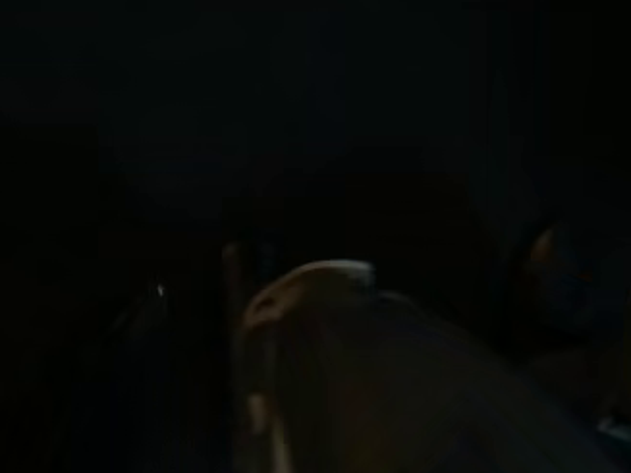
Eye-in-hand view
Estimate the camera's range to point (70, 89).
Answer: Around 55.3 cm.
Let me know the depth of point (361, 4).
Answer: Around 58.8 cm.
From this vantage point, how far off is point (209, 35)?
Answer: Around 57.0 cm.
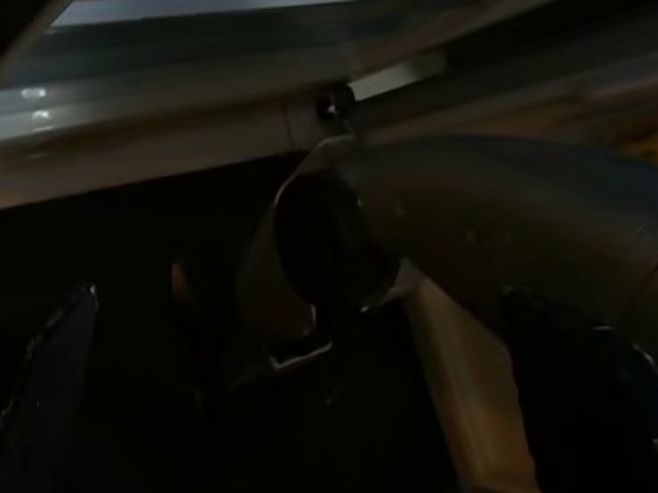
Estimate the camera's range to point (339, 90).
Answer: Around 71.2 cm.
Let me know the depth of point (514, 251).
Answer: Around 28.2 cm.
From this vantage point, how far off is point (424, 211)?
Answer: Around 33.3 cm.
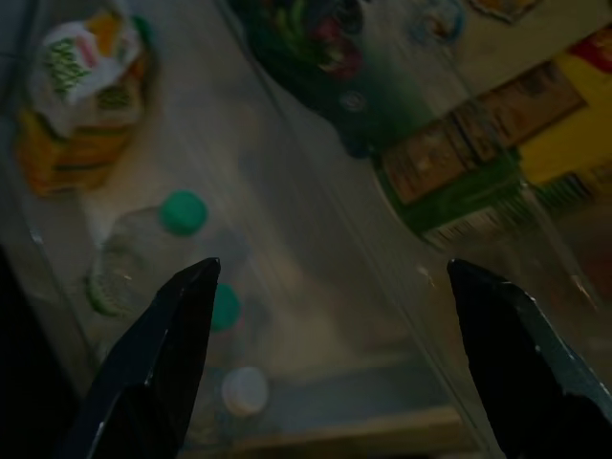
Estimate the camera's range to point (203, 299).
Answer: Around 9.4 cm.
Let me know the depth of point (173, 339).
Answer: Around 7.5 cm.
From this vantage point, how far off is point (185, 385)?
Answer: Around 8.0 cm.
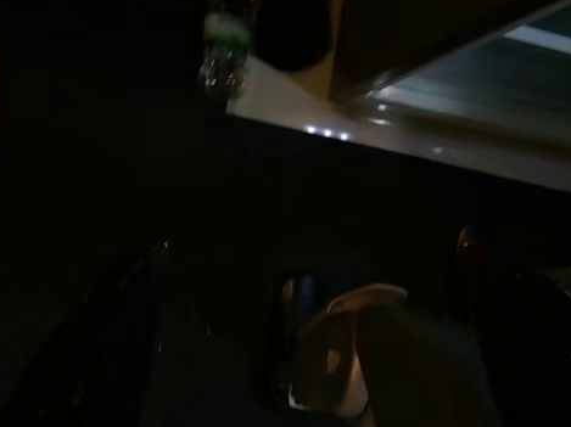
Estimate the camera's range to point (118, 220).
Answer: Around 58.0 cm.
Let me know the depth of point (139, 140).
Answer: Around 57.3 cm.
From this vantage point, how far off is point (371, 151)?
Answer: Around 63.7 cm.
